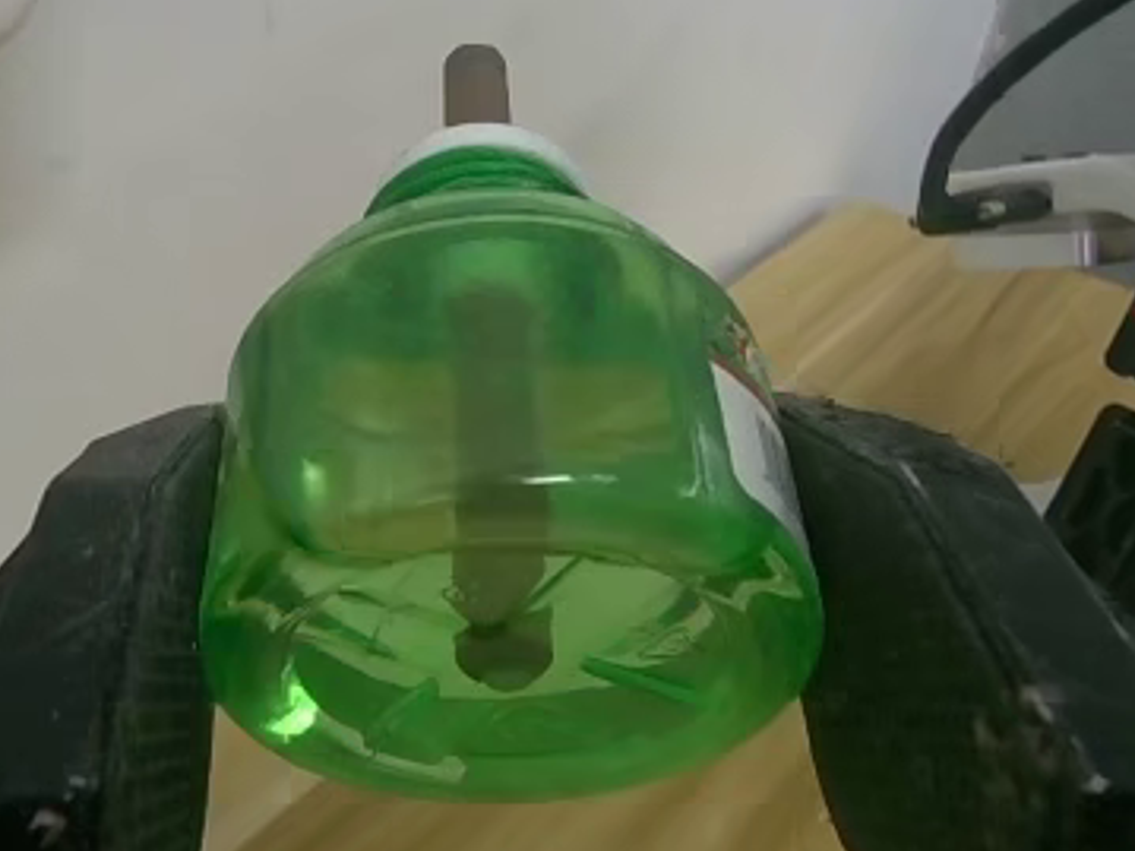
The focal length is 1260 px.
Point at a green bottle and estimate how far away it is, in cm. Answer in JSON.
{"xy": [504, 526], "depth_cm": 7.6}
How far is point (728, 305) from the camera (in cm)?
9.7
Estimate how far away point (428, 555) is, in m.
0.078
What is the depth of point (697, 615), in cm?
8.2
